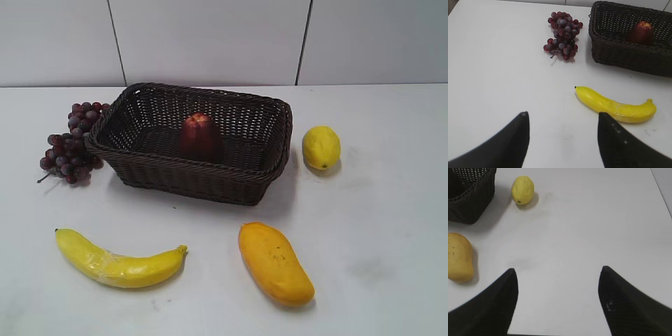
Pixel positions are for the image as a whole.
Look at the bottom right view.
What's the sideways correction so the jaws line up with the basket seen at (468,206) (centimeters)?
19.3 left
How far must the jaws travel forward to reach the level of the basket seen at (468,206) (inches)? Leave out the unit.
11.4
